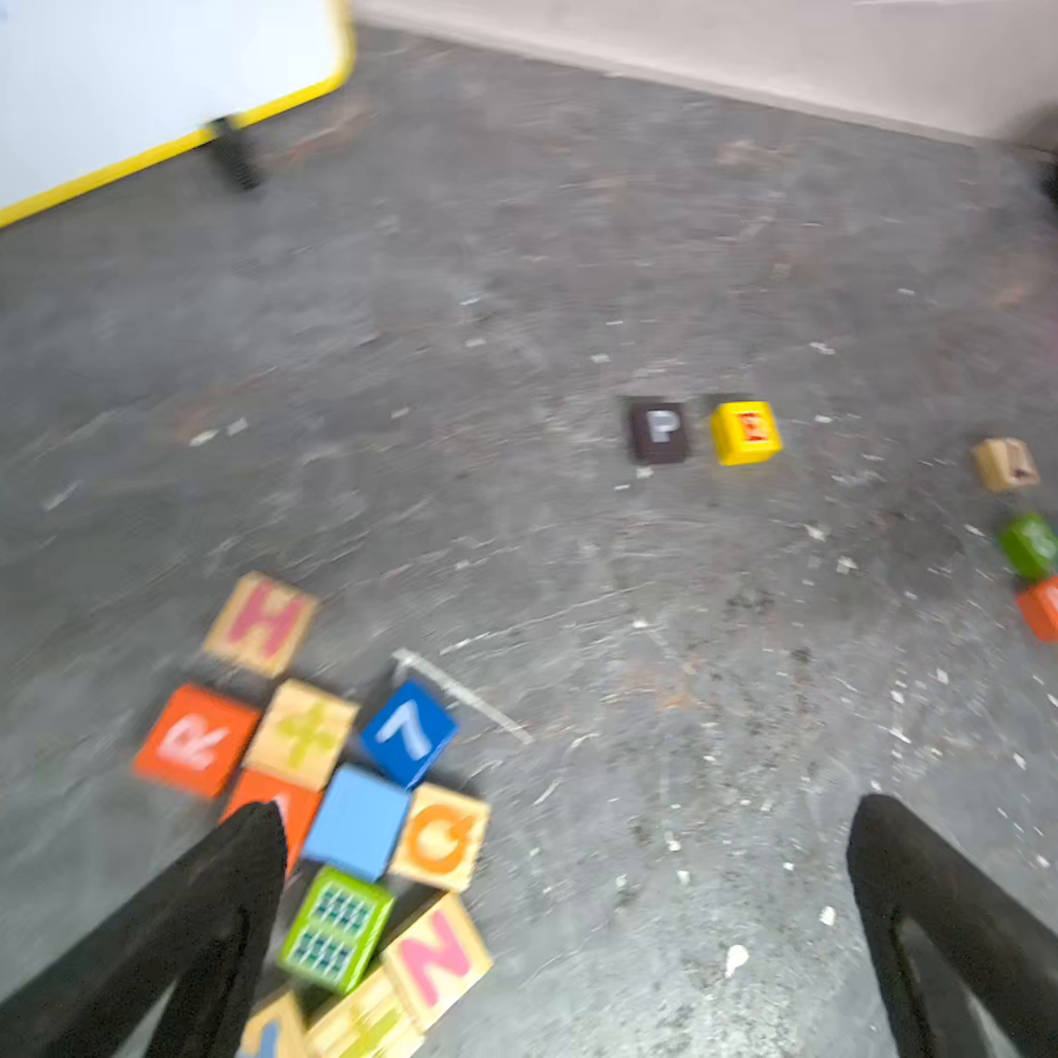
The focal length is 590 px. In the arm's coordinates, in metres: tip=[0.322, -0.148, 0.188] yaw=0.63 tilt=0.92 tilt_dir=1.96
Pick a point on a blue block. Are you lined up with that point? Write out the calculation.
Blue block: at (361, 813)
Spot straight below the gripper: (452, 806)
Gap right in the image ≈ -0.034 m
Gap up in the image ≈ -0.002 m
Image right, in the arm's axes = (cos(yaw), sin(yaw)) = (cos(0.63), sin(0.63)) = (0.808, 0.589)
Image up, in the arm's axes = (-sin(yaw), cos(yaw)) = (-0.589, 0.808)
Move = gap right × image right + gap up × image up = -0.034 × (0.808, 0.589) + (-0.002) × (-0.589, 0.808) = (-0.026, -0.022) m
Goal = tip + move = (0.322, -0.148) + (-0.026, -0.022) = (0.296, -0.170) m
Distance to move = √((-0.026)² + (-0.022)²) = 0.034 m
Lined up (within 0.02 m)? 0.034 ≥ 0.02, so no
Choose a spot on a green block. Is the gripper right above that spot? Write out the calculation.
Green block: at (332, 942)
Spot straight below the gripper: (452, 806)
Gap right in the image ≈ -0.039 m
Gap up in the image ≈ -0.040 m
Image right, in the arm's axes = (cos(yaw), sin(yaw)) = (cos(0.63), sin(0.63)) = (0.808, 0.589)
Image up, in the arm's axes = (-sin(yaw), cos(yaw)) = (-0.589, 0.808)
Move = gap right × image right + gap up × image up = -0.039 × (0.808, 0.589) + (-0.040) × (-0.589, 0.808) = (-0.008, -0.055) m
Goal = tip + move = (0.322, -0.148) + (-0.008, -0.055) = (0.314, -0.203) m
Distance to move = √((-0.008)² + (-0.055)²) = 0.056 m
Lined up (within 0.02 m)? 0.056 ≥ 0.02, so no
